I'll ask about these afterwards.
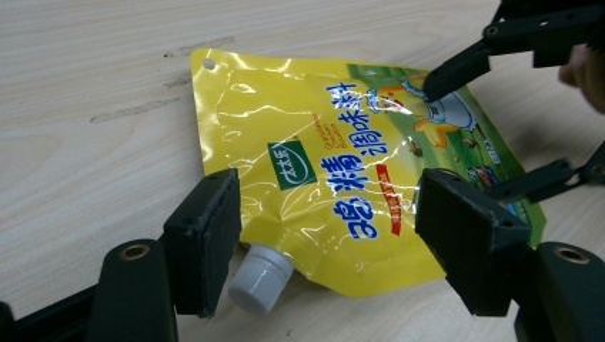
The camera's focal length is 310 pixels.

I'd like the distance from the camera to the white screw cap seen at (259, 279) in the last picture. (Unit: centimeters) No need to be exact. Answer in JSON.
{"value_cm": 13}

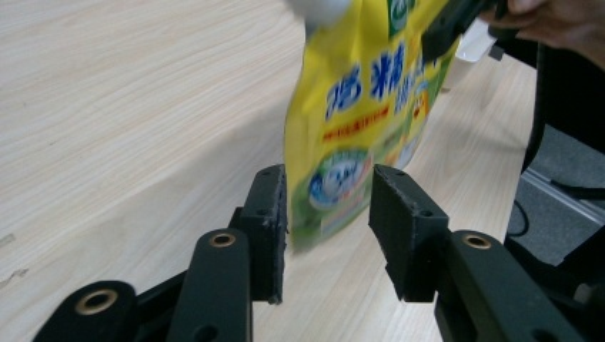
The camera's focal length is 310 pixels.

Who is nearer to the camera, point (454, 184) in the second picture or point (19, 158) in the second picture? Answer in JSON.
{"value": "point (19, 158) in the second picture"}

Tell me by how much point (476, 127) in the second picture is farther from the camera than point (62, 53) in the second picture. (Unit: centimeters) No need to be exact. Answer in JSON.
{"value_cm": 7}

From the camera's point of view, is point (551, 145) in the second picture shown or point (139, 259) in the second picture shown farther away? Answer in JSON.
{"value": "point (551, 145) in the second picture shown"}

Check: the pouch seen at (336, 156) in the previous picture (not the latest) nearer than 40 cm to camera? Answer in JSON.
{"value": true}

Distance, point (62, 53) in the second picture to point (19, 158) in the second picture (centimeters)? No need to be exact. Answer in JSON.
{"value_cm": 13}

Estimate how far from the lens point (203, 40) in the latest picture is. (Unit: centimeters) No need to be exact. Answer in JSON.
{"value_cm": 36}

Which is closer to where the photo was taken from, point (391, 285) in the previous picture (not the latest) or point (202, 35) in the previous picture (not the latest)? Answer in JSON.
{"value": "point (391, 285) in the previous picture (not the latest)"}

